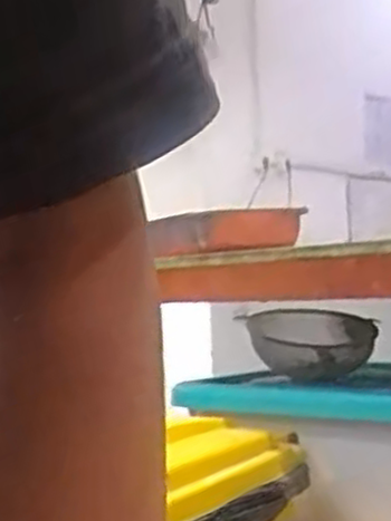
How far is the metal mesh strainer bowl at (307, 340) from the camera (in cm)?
134.2
